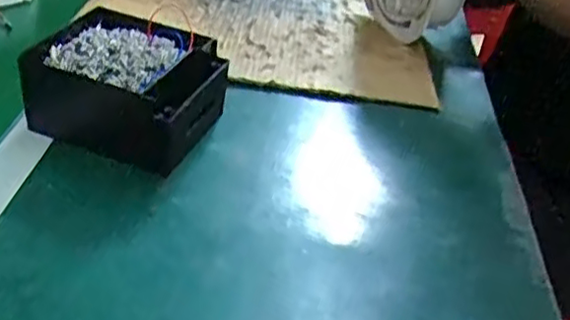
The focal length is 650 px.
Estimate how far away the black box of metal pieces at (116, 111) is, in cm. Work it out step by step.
Edges: (22, 52), (218, 118)
Actual size ≈ 18.7 cm
Size in pixels = sqrt((218 - 22)^2 + (118 - 52)^2) = 207 px
Distance = focal length * actual size / size in pixels = 650 * 18.7 / 207 = 58.7 cm
